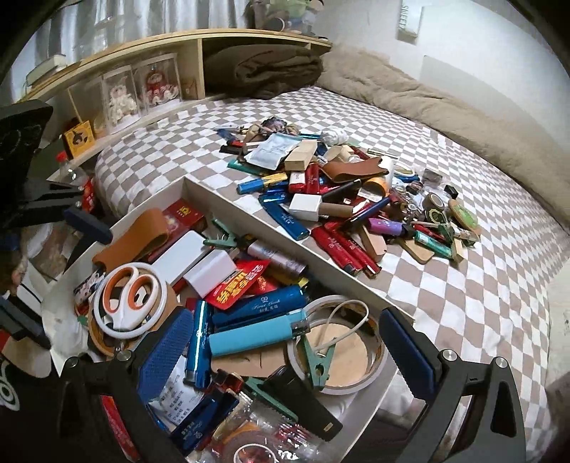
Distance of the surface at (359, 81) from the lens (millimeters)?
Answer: 845 mm.
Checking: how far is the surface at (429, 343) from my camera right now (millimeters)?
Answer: 74 mm.
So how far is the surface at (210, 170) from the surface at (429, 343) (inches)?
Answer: 15.3 in.
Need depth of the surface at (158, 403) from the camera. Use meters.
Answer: 0.122 m.
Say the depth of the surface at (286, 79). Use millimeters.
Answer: 751 mm.
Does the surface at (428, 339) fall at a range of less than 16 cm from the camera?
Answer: Yes.
